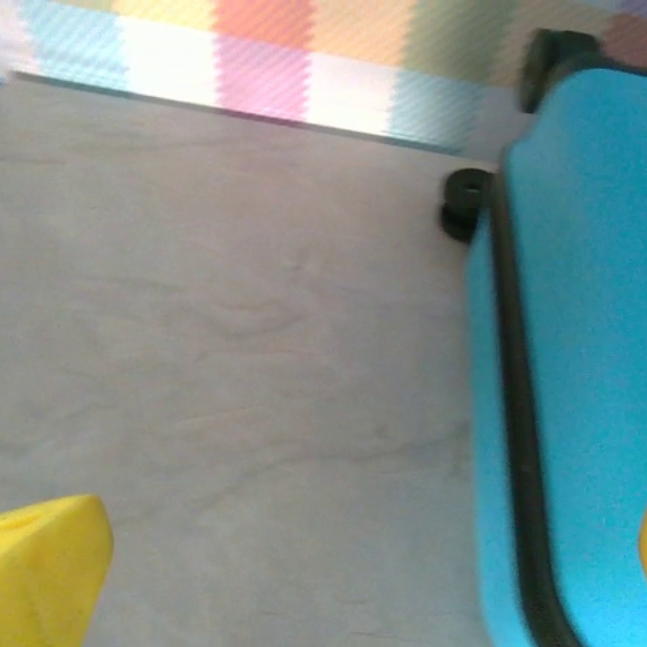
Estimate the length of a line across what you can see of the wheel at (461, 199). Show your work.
True size ≈ 6.8 cm
Edges: (450, 236), (471, 169)
Size in pixels = √((471 − 450)² + (236 − 169)²) = 70 px
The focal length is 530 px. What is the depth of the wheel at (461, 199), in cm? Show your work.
Depth = focal length × true size / size in pixels = 530 × 6.8 / 70 = 51.5 cm
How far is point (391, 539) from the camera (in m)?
0.338
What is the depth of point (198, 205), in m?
0.468
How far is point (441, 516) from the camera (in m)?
0.351
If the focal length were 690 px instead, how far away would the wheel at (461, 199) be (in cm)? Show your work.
Depth = focal length × true size / size in pixels = 690 × 6.8 / 70 = 67.0 cm
